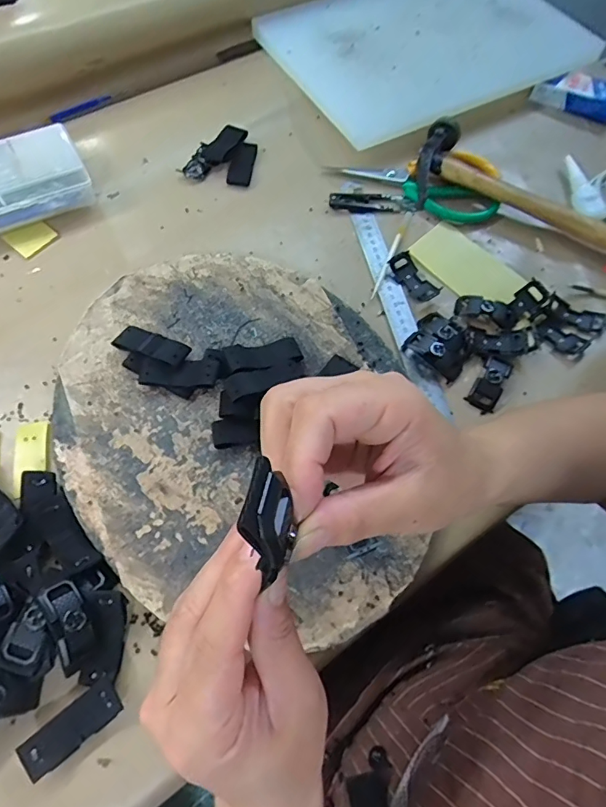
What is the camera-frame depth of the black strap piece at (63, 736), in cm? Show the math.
Opposite edges: (24, 768), (116, 691)
True size parallel to the image plane: about 7.8 cm
Size in pixels = sqrt((116 - 24)^2 + (768 - 691)^2) = 120 px
Focal length: about 480 px
Depth = focal length * true size / size in pixels = 480 * 7.8 / 120 = 31.2 cm
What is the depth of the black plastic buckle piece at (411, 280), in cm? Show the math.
Opposite edges: (393, 256), (430, 300)
True size parallel to the image plane: about 5.7 cm
Size in pixels = sqrt((430 - 393)^2 + (300 - 256)^2) = 57 px
Depth = focal length * true size / size in pixels = 480 * 5.7 / 57 = 48.0 cm
